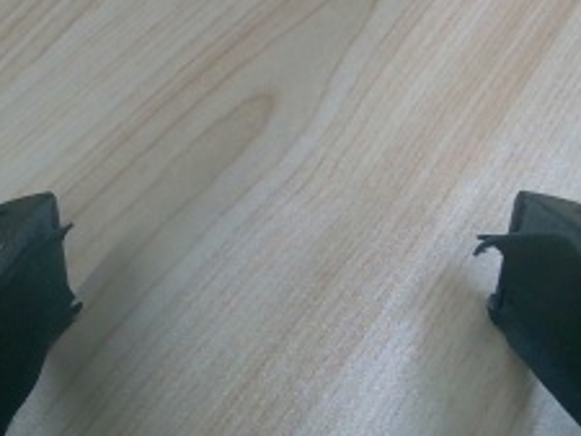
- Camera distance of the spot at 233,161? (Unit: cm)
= 12
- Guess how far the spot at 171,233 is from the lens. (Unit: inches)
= 4
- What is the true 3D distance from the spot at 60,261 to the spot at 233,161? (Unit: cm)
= 4
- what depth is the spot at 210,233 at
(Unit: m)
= 0.11
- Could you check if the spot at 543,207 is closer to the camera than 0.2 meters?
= Yes.
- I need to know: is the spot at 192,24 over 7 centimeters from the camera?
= Yes.
